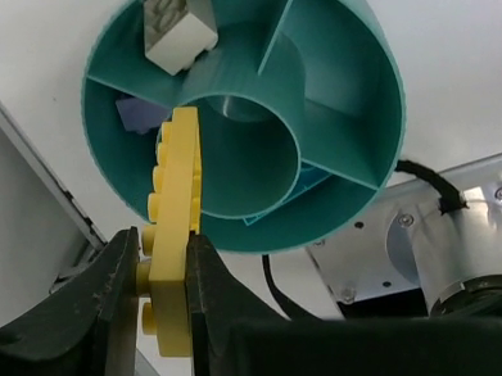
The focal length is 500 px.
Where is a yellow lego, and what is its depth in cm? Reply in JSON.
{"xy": [177, 193], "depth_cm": 15.6}
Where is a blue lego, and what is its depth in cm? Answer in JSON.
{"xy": [136, 114], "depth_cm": 27.6}
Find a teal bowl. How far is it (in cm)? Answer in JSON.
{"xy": [365, 89], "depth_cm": 27.1}
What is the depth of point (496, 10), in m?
0.264
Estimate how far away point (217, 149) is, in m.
0.271
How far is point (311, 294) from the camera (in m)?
0.397
